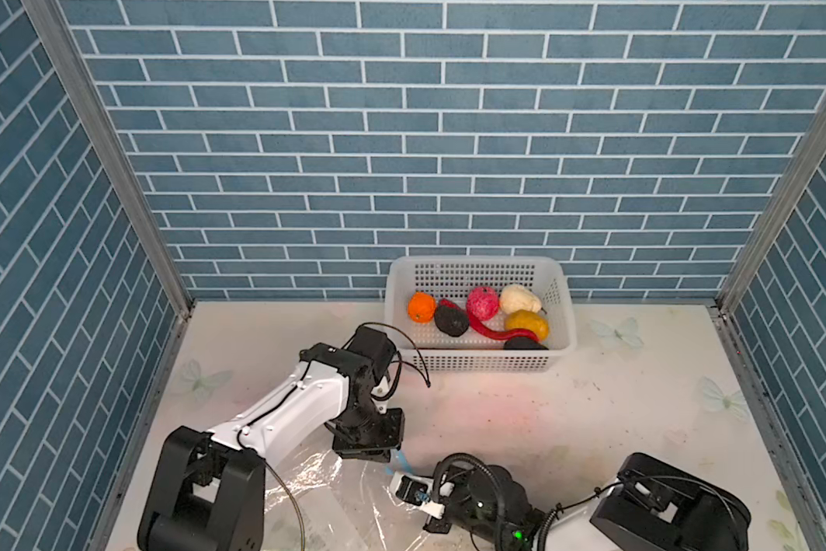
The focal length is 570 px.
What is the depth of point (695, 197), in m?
1.069
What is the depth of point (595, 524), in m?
0.559
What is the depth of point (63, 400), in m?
0.868
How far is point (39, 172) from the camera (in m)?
0.820
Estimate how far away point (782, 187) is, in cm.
104.9
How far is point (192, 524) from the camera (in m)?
0.506
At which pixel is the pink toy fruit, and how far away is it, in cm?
(483, 301), 115.8 cm
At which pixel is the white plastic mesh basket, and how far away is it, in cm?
(421, 346), 116.3 cm
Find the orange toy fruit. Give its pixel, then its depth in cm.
(421, 307), 116.0 cm
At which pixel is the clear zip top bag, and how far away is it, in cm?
(340, 525), 91.0 cm
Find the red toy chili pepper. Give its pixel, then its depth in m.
(498, 335), 1.149 m
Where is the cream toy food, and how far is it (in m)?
(514, 298), 1.163 m
